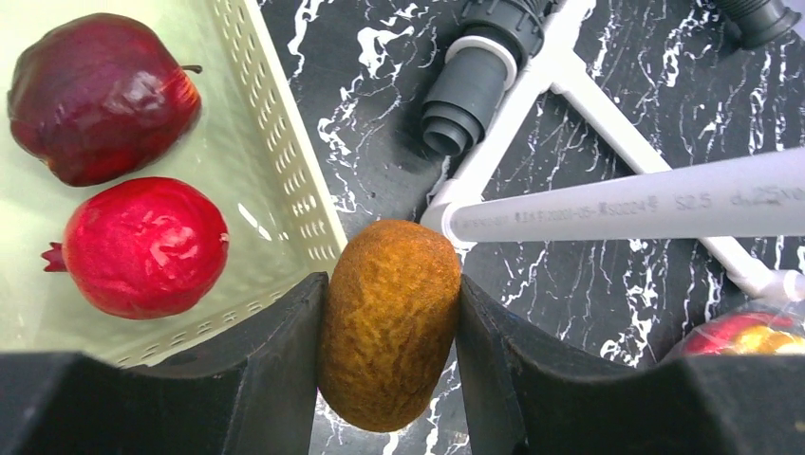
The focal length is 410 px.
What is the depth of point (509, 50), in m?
0.299
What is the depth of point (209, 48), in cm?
26.5
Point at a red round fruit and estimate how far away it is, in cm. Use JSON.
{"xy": [140, 253], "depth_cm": 18.8}
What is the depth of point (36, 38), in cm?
22.9
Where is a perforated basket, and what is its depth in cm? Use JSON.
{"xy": [244, 156], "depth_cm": 27.2}
